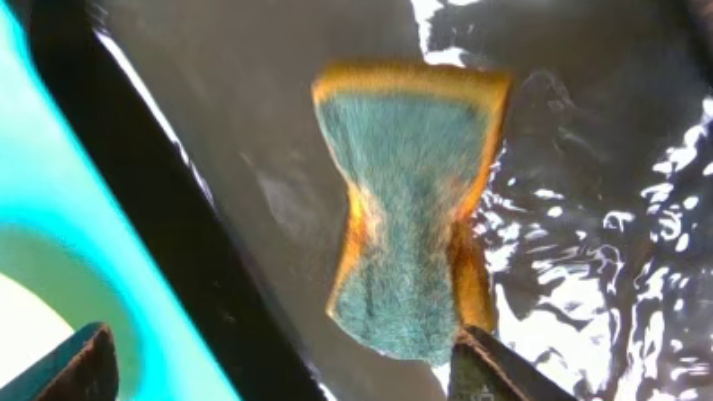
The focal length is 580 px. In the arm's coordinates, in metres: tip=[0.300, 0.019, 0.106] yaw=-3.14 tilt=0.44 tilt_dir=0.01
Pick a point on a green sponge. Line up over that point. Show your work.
Green sponge: pixel (406, 115)
Where the gripper would land: (413, 149)
Gap right in the picture ≈ -0.003 m
Gap up in the picture ≈ 0.010 m
Picture right, in the arm's axes = (cos(yaw), sin(yaw)) = (cos(-3.14), sin(-3.14)) = (-1.000, -0.002)
Picture up, in the arm's axes = (-sin(yaw), cos(yaw)) = (0.002, -1.000)
Move = gap right × picture right + gap up × picture up = -0.003 × (-1.000, -0.002) + 0.010 × (0.002, -1.000) = (0.003, -0.010) m
Target = tip + move = (0.300, 0.019) + (0.003, -0.010) = (0.303, 0.009) m
Distance to move = √(0.003² + (-0.010)²) = 0.010 m
Lined up to begin with (within 0.02 m)? 0.010 < 0.02, so yes
